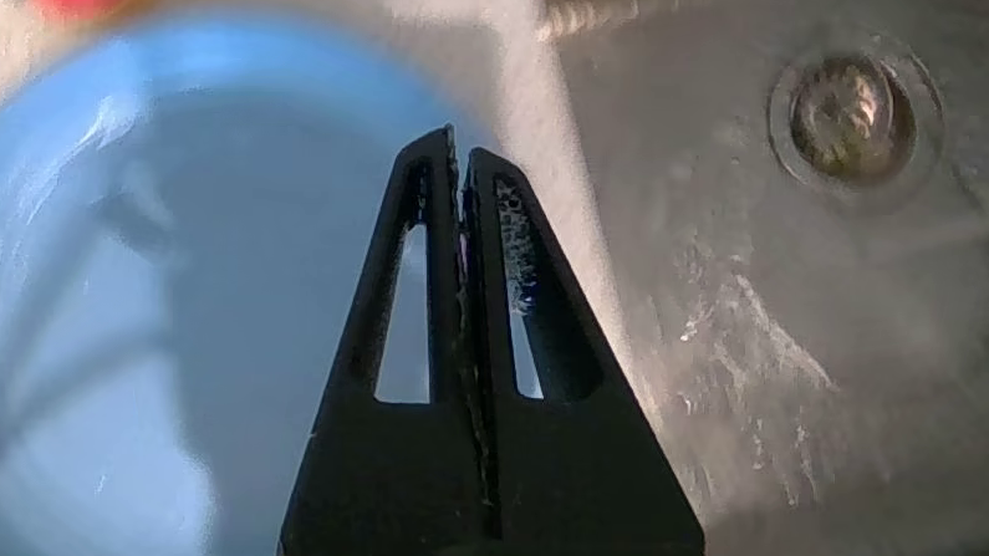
**The drain strainer seen at (x=855, y=108) width in cm?**
6.7

**Measure the straight-line distance from the drain strainer seen at (x=855, y=108) to the grey-blue plate seen at (x=137, y=251). Give it in cm.**
26.9

